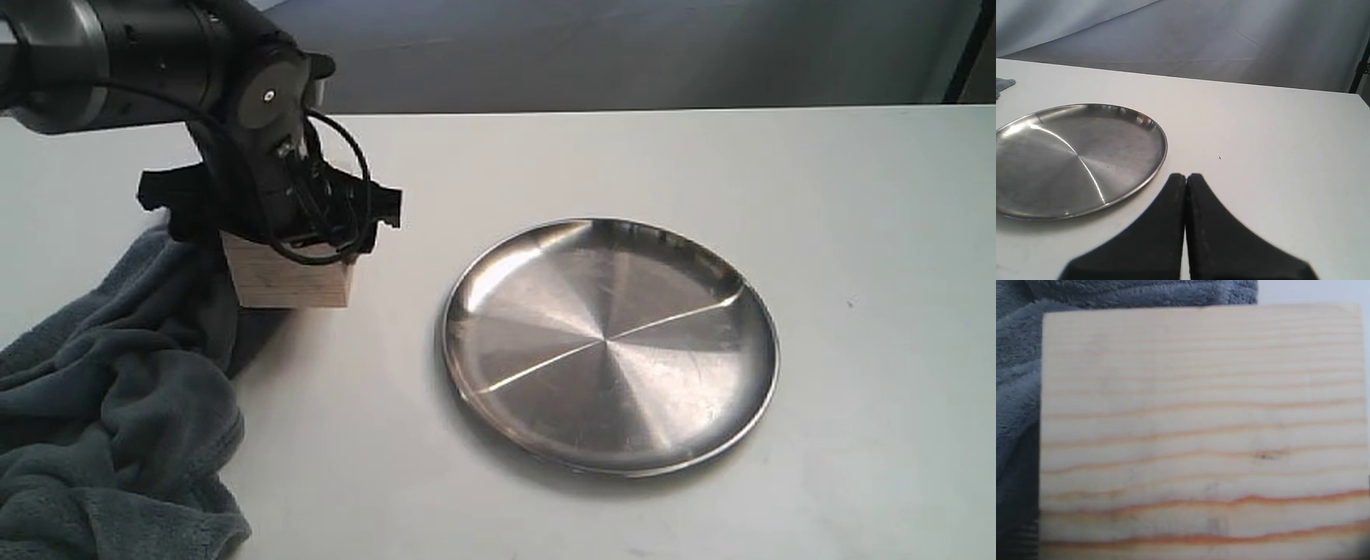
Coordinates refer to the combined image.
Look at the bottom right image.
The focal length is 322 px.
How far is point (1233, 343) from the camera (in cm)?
6.9
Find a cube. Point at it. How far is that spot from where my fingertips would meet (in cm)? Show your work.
Where the fingertips would meet: pixel (1209, 491), depth ≈ 12.0 cm
Cube: pixel (1206, 433), depth ≈ 6.6 cm
Ahead = object depth - fingertip depth = 6.6 - 12.0 = -5.4 cm
Right of the fingertips ≈ -0.1 cm
Down from the fingertips ≈ -2.6 cm
Distance = sqrt(ahead^2 + right^2 + down^2) = sqrt((-5.4)^2 + (-0.1)^2 + (-2.6)^2) = 6.0 cm
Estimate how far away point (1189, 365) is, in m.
0.068
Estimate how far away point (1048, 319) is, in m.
0.069
